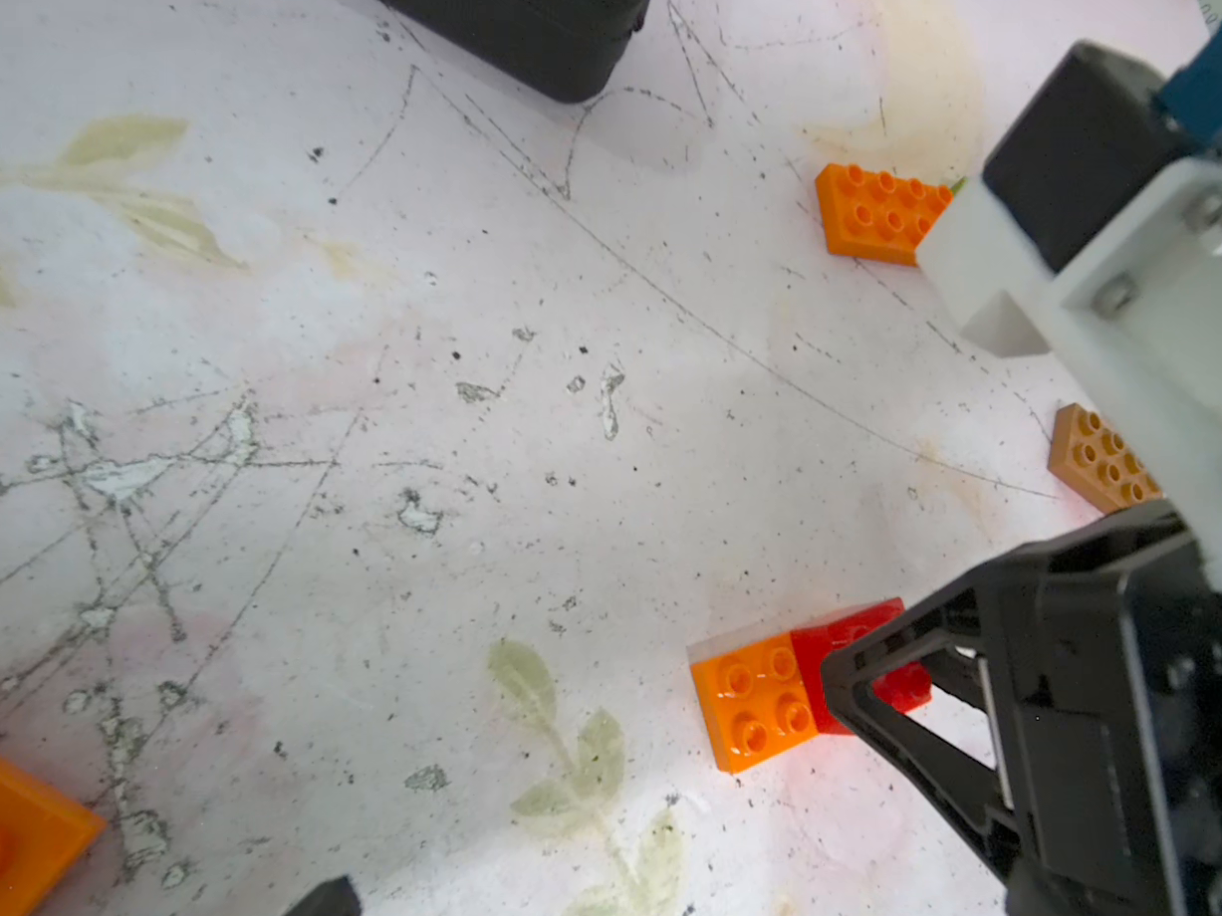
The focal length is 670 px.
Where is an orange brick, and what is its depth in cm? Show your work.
Pixel: (876, 212)
Opposite edges: (867, 258), (887, 173)
Apparent span = √((887 − 867)² + (258 − 173)²) = 87 px
True span ≈ 3.5 cm
Distance = focal length × true span / apparent span = 670 × 3.5 / 87 = 27.0 cm
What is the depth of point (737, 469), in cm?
22.8
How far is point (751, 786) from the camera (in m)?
0.207
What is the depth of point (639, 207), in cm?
23.2
